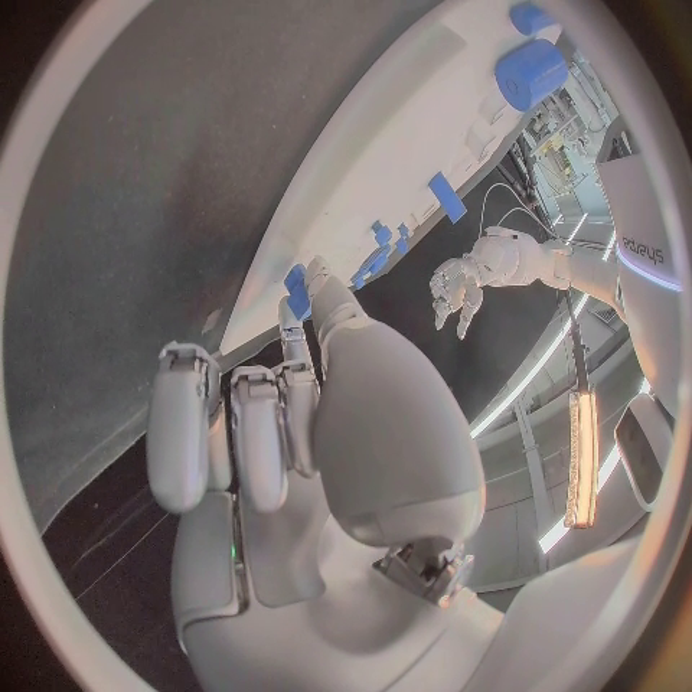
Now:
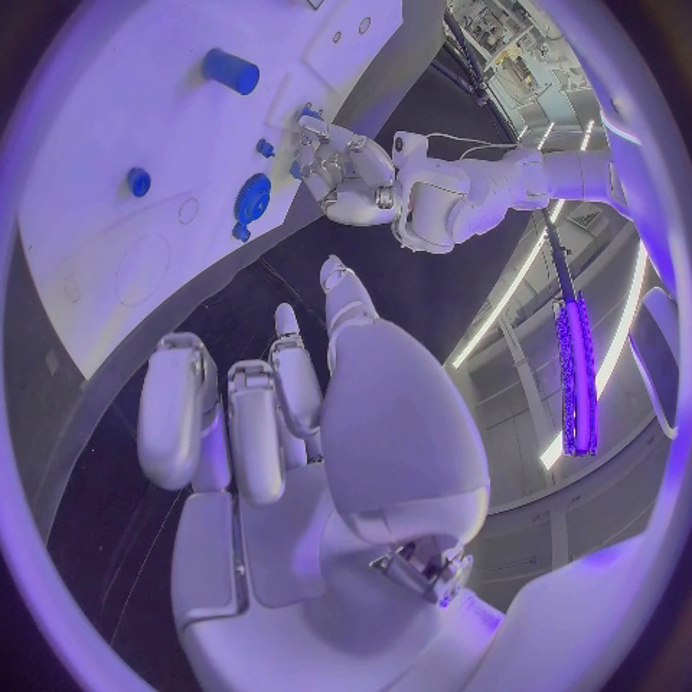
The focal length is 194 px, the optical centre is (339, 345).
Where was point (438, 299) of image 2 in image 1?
[464, 374]
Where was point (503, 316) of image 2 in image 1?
[520, 400]
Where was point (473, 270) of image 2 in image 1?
[499, 353]
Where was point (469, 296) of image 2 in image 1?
[492, 377]
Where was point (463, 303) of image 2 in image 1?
[486, 382]
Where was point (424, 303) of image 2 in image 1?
[451, 375]
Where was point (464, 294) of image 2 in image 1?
[488, 374]
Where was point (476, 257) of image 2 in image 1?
[503, 341]
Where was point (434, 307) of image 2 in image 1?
[459, 381]
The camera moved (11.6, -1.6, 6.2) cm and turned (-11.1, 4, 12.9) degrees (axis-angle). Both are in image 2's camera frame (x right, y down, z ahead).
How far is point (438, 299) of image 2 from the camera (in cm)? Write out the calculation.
In image 1: (464, 374)
Lens distortion: too large to triangulate
Depth ~ 110.6 cm
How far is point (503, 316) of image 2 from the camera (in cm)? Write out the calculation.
In image 1: (520, 400)
Lens distortion: too large to triangulate
Depth ~ 212.8 cm
